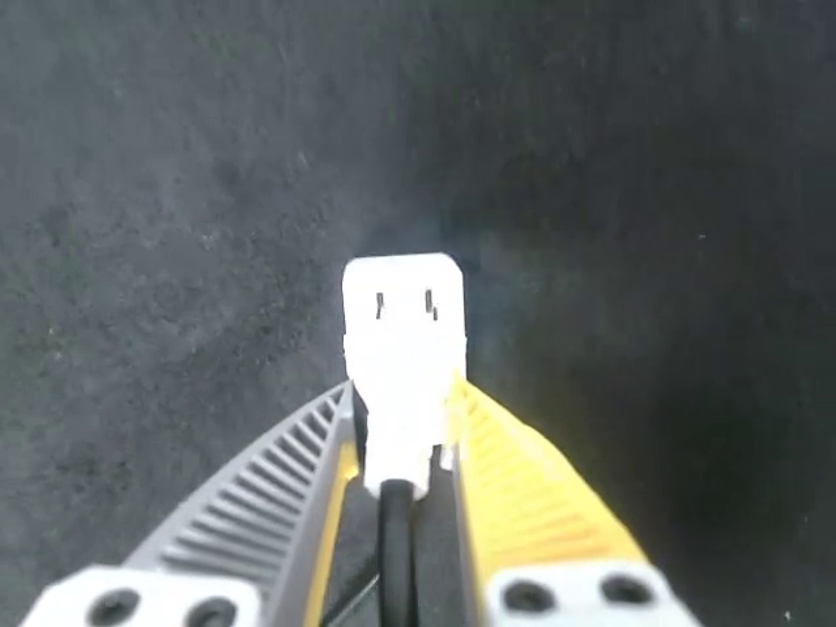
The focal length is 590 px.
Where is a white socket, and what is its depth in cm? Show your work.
Location: (404, 314)
Edges: (402, 255), (408, 481)
Size in the image = √((408 − 402)² + (481 − 255)²) = 226 px
Physical size ≈ 5.1 cm
Depth = focal length × physical size ÷ size in the image = 590 × 5.1 ÷ 226 = 13.3 cm
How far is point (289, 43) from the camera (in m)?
0.144
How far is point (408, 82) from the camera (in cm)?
14.7
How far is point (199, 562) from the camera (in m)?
0.079
